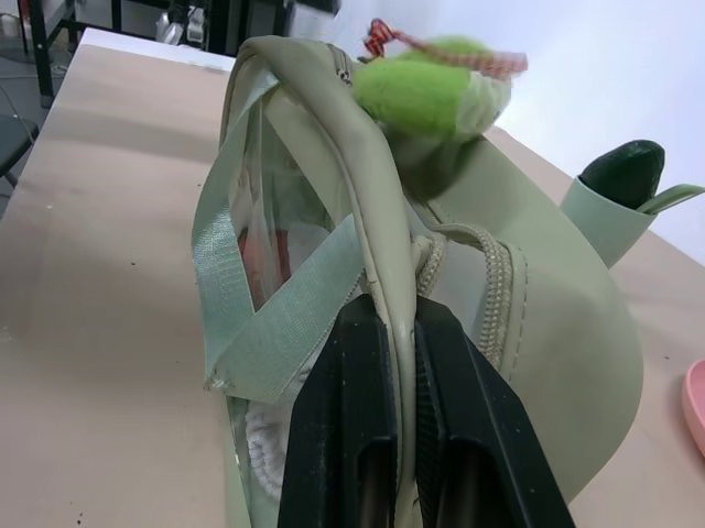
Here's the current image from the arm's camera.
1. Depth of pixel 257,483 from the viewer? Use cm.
roughly 18.6 cm
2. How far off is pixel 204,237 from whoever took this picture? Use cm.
roughly 19.6 cm
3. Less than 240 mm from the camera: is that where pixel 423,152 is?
yes
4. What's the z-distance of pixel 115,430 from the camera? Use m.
roughly 0.191 m
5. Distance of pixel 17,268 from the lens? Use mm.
roughly 250 mm
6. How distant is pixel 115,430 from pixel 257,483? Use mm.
roughly 67 mm
